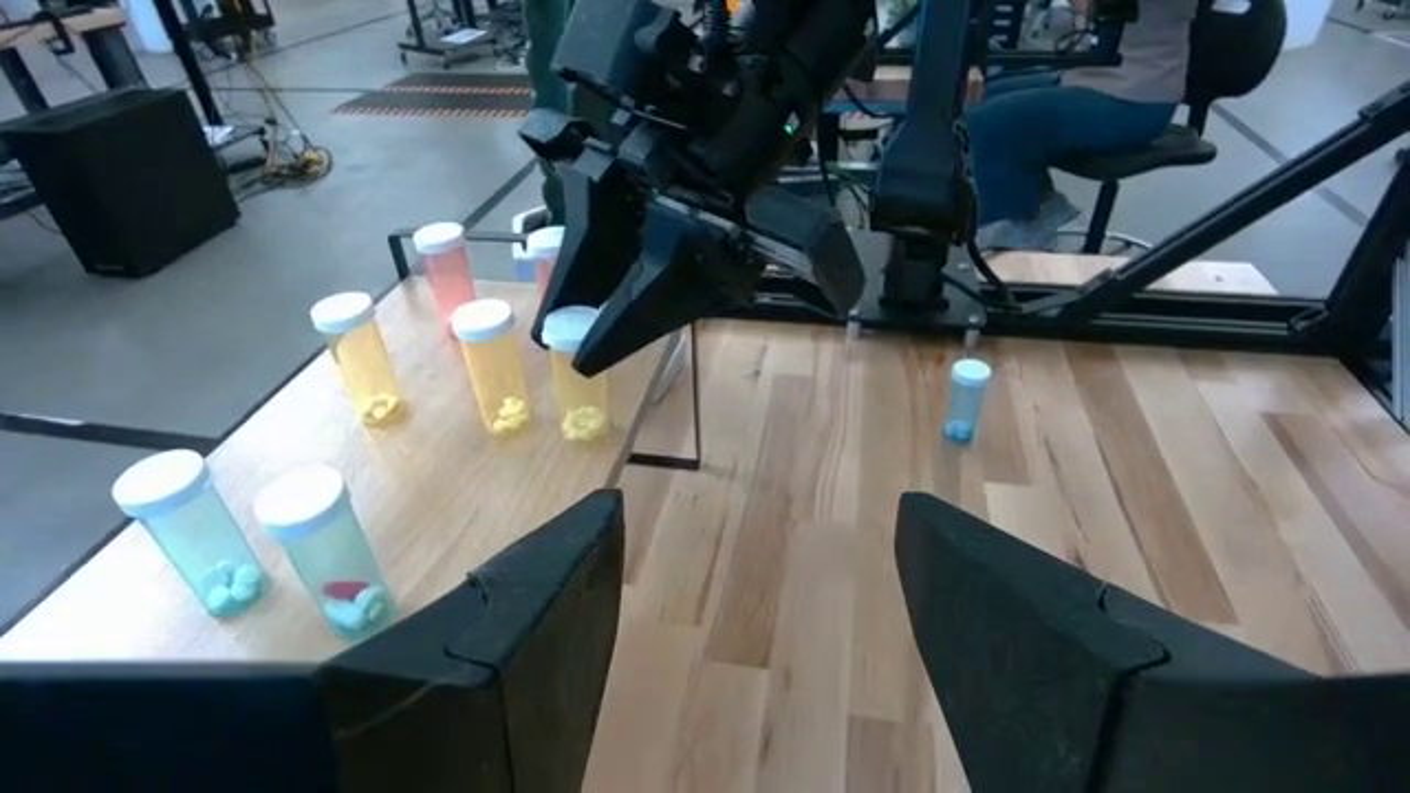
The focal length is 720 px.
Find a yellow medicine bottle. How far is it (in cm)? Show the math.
Location: (344, 316)
Edges: (334, 296), (394, 418)
Apparent size = √((394 - 334)² + (418 - 296)²) = 136 px
Physical size ≈ 6.5 cm
Depth = focal length × physical size / apparent size = 720 × 6.5 / 136 = 34.4 cm
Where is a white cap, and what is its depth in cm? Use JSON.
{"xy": [164, 481], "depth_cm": 23.2}
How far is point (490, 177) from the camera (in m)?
3.46
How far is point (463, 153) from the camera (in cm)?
376.2
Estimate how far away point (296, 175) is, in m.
3.60
